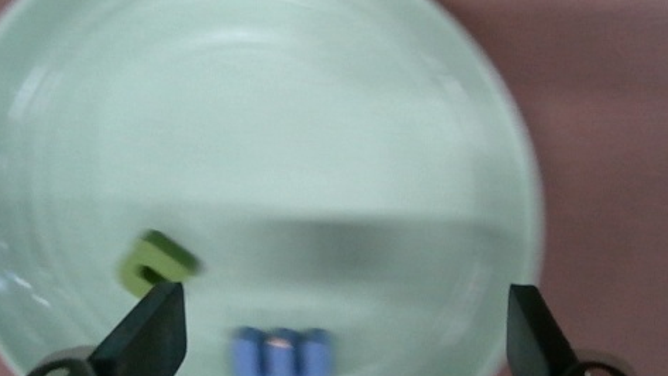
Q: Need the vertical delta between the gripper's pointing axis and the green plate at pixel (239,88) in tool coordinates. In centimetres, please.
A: up: 6.6
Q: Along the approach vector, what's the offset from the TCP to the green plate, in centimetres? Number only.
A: 3.5
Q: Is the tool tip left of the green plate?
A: no
